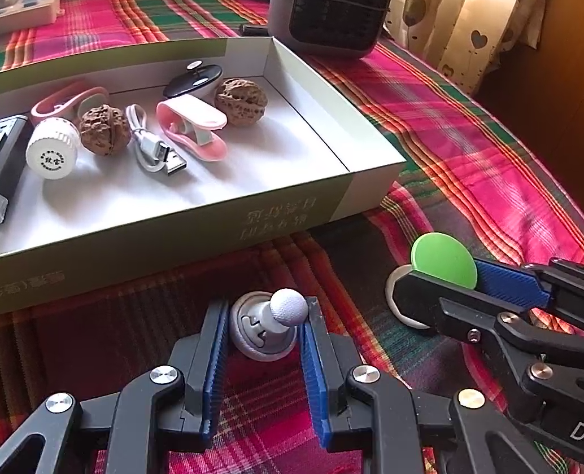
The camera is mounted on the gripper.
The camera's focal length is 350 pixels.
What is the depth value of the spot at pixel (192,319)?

12.7 centimeters.

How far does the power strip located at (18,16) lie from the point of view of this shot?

22.7 centimeters.

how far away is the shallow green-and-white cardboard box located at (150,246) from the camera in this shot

11.5 centimeters.

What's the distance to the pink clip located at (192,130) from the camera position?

17.3 centimeters.

